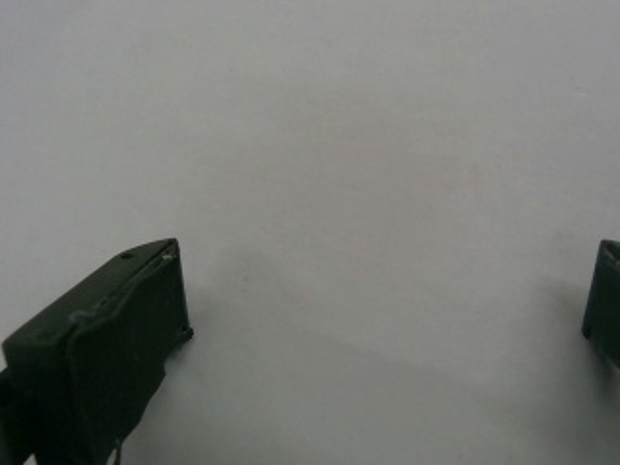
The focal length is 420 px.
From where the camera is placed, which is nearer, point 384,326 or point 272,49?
point 384,326

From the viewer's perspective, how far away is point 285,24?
14.7 centimetres

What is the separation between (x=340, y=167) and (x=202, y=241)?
1.68 inches

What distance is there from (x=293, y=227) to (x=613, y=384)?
86mm

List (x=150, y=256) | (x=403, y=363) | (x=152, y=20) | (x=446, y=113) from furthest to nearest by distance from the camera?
(x=152, y=20), (x=446, y=113), (x=403, y=363), (x=150, y=256)

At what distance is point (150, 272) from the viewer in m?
0.073

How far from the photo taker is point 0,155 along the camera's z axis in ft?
0.428

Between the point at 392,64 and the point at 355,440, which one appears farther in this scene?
the point at 392,64

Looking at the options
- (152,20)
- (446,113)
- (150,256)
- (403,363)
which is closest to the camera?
(150,256)

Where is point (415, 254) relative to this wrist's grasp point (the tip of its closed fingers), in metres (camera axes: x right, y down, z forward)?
(0.008, -0.001, -0.004)

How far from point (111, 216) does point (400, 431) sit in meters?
0.092

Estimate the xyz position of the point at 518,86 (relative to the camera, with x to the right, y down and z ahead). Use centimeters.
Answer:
(6.7, -4.7, 12.9)

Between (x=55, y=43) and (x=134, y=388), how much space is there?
0.439ft

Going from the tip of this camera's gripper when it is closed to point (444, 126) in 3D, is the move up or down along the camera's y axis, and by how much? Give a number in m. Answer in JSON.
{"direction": "up", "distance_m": 0.038}

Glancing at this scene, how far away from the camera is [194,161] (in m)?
0.125

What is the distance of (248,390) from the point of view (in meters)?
0.097

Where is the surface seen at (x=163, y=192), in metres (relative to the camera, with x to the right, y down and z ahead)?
(-0.040, -0.011, 0.121)

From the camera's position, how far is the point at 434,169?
11.8cm

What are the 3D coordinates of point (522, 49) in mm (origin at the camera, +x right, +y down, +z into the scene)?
(72, -62, 136)

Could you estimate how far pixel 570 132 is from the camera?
0.120m

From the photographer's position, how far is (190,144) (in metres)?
0.127

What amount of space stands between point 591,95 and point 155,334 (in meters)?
0.141

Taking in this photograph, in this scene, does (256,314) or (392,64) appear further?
(392,64)

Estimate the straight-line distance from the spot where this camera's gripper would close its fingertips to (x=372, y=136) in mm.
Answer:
37

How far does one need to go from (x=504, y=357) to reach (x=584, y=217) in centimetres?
4.6

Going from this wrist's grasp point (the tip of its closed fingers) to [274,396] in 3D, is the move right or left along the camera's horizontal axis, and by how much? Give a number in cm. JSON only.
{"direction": "left", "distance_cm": 2.7}

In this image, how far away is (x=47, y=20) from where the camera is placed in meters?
0.155
